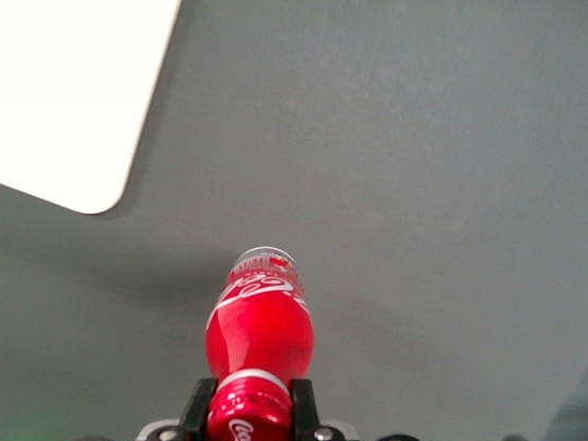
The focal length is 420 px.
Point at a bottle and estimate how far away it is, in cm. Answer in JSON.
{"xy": [260, 331], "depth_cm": 16.3}
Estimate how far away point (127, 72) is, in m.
0.357
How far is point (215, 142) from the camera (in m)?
0.375
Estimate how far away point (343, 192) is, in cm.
39.0
